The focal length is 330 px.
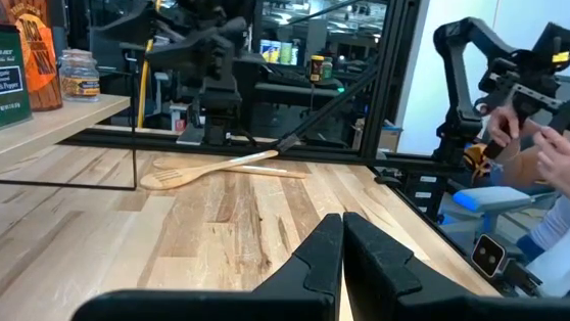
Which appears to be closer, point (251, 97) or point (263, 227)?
point (263, 227)

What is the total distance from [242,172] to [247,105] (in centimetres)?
55.5

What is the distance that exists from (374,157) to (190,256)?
56.1 centimetres

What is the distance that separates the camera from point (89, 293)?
31.8 cm

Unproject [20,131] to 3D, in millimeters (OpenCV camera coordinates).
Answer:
(-221, -24, 288)

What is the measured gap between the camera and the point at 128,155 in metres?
0.688

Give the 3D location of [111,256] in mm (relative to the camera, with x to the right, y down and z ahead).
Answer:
(-194, 108, 377)

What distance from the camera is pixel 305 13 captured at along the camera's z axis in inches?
109.80

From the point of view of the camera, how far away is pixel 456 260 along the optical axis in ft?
1.454

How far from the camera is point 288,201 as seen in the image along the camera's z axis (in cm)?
56.4

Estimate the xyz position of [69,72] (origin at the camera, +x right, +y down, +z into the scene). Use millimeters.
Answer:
(-272, -112, 435)

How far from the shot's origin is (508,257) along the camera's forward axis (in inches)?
15.08

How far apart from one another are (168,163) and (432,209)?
0.678 meters

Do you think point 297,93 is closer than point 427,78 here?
Yes

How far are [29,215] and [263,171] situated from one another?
37.5 centimetres

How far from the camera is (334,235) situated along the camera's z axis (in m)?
0.083

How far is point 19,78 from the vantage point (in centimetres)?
30.8

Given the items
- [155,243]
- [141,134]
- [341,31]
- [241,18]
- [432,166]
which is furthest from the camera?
[341,31]

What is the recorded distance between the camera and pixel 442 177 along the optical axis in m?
0.857

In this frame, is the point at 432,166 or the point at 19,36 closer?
the point at 19,36

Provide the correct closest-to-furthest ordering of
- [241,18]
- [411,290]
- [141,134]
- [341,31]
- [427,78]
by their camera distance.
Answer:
[411,290] → [241,18] → [141,134] → [341,31] → [427,78]

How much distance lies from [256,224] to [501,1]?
3.323 metres

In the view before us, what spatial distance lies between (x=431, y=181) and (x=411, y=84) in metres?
2.473
